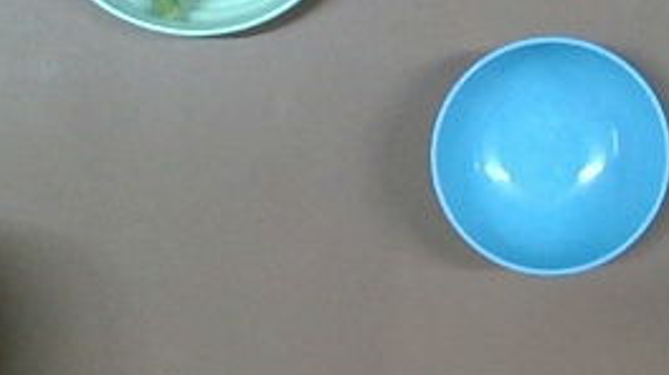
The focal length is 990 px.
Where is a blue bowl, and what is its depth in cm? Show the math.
Location: (551, 145)
Edges: (551, 39), (551, 274)
Apparent size = 274 − 39 = 235 px
Real size ≈ 13.6 cm
Depth = focal length × real size / apparent size = 990 × 13.6 / 235 = 57.3 cm
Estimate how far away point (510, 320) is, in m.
0.628
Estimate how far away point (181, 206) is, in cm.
61.6
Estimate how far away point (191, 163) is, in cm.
61.1
